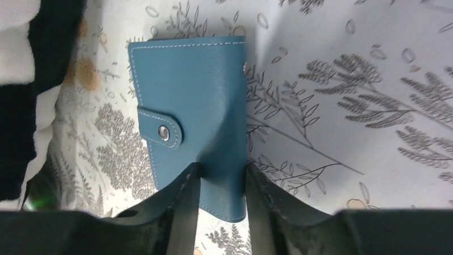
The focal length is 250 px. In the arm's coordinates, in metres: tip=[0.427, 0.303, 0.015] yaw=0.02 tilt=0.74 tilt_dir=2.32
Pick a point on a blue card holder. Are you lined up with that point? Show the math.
Blue card holder: pixel (192, 88)
Spot straight below the gripper: (223, 166)
Gap right in the picture: about -0.010 m
Gap up in the picture: about 0.048 m
Picture right, in the arm's axes = (cos(yaw), sin(yaw)) = (cos(0.02), sin(0.02)) = (1.000, 0.020)
Picture up, in the arm's axes = (-sin(yaw), cos(yaw)) = (-0.020, 1.000)
Move = gap right * picture right + gap up * picture up = -0.010 * (1.000, 0.020) + 0.048 * (-0.020, 1.000) = (-0.011, 0.048) m
New position = tip + move = (0.427, 0.303) + (-0.011, 0.048) = (0.416, 0.351) m
Distance to move = sqrt((-0.011)^2 + 0.048^2) = 0.049 m
Lined up (within 0.02 m)? 0.049 >= 0.02, so no
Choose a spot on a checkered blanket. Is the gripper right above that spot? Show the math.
Checkered blanket: pixel (6, 116)
Spot straight below the gripper: (223, 166)
Gap right in the picture: about -0.136 m
Gap up in the picture: about 0.027 m
Picture right, in the arm's axes = (cos(yaw), sin(yaw)) = (cos(0.02), sin(0.02)) = (1.000, 0.020)
Picture up, in the arm's axes = (-sin(yaw), cos(yaw)) = (-0.020, 1.000)
Move = gap right * picture right + gap up * picture up = -0.136 * (1.000, 0.020) + 0.027 * (-0.020, 1.000) = (-0.137, 0.024) m
New position = tip + move = (0.427, 0.303) + (-0.137, 0.024) = (0.290, 0.327) m
Distance to move = sqrt((-0.137)^2 + 0.024^2) = 0.139 m
Lined up (within 0.02 m)? 0.139 >= 0.02, so no
